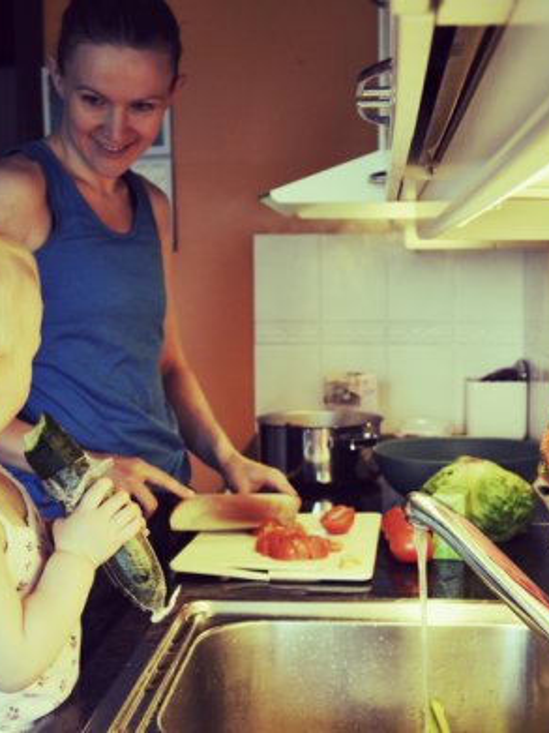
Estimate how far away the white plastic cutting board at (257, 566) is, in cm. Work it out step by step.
Edges: (169, 562), (376, 562)
Physical span: about 30.0 cm
Span in the image = 376 - 169 = 207 px
Focal length: about 1000 px
Distance = focal length * physical span / span in the image = 1000 * 30.0 / 207 = 144.9 cm
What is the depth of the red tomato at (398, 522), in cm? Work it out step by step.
Edges: (396, 506), (396, 537)
Physical span: about 4.7 cm
Span in the image = 537 - 506 = 31 px
Distance = focal length * physical span / span in the image = 1000 * 4.7 / 31 = 151.6 cm
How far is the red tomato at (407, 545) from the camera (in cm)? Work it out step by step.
Edges: (387, 544), (433, 544)
Physical span: about 6.8 cm
Span in the image = 433 - 387 = 46 px
Distance = focal length * physical span / span in the image = 1000 * 6.8 / 46 = 147.8 cm
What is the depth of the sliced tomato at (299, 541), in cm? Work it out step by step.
Edges: (255, 540), (336, 545)
Physical span: about 12.1 cm
Span in the image = sqrt((336 - 255)^2 + (545 - 540)^2) = 81 px
Distance = focal length * physical span / span in the image = 1000 * 12.1 / 81 = 149.4 cm
